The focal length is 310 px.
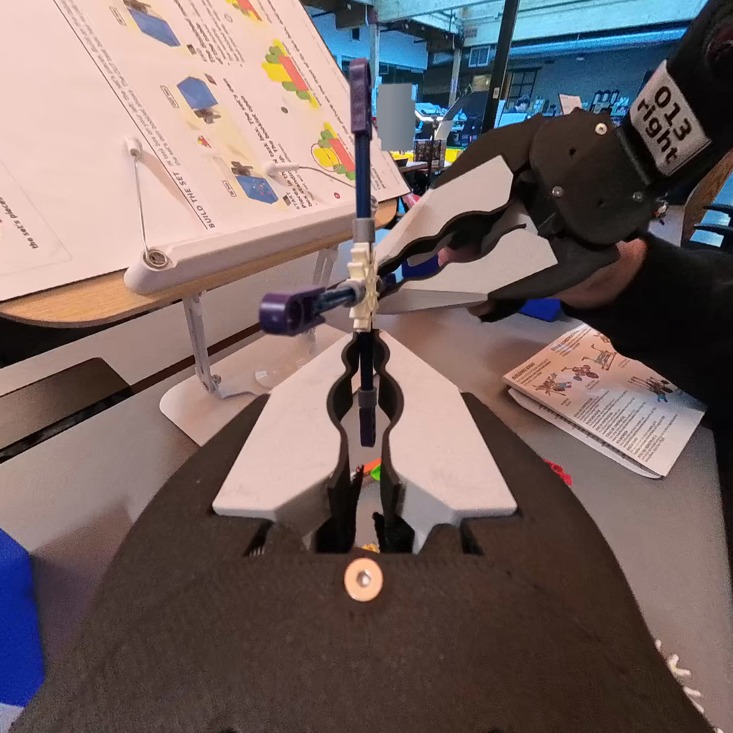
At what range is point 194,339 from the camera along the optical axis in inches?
10.43

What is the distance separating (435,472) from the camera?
0.233ft

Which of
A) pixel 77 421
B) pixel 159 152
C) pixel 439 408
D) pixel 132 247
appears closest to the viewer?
pixel 439 408

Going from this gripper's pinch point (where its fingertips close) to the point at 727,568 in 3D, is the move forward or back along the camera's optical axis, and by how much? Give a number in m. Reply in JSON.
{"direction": "forward", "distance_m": 0.057}

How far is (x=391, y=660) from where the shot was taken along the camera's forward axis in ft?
0.135

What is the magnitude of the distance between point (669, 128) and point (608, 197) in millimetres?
30

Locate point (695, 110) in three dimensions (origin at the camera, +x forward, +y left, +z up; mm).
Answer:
(123, -132, 102)

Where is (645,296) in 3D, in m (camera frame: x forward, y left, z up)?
(0.236, -0.213, 0.054)

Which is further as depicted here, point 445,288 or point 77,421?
point 77,421

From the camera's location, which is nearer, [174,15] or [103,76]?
[103,76]

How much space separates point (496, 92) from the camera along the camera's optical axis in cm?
120.5

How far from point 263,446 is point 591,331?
1.478 ft

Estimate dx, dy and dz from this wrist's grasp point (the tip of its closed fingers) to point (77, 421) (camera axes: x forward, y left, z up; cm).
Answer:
(16.8, 30.1, -7.3)

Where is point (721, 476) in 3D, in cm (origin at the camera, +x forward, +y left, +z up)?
(25.9, -29.9, -9.2)

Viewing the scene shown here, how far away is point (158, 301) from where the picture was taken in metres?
0.186

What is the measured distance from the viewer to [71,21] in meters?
0.195

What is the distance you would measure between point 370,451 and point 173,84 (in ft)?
1.060

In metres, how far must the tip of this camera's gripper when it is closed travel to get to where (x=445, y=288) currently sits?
0.046

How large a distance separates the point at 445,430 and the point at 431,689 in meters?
0.051

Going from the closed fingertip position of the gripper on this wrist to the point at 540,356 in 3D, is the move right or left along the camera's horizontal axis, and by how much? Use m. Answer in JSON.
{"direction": "right", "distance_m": 0.202}

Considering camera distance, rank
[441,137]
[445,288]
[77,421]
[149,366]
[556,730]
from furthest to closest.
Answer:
[441,137] > [149,366] > [77,421] > [445,288] > [556,730]

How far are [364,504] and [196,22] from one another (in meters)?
0.411

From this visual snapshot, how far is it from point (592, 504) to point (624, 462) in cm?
6.2

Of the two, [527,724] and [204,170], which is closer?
[527,724]

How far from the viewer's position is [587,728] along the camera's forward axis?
0.119 feet

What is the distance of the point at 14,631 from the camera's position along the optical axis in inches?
6.26

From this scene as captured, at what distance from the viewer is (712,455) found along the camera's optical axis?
278 millimetres
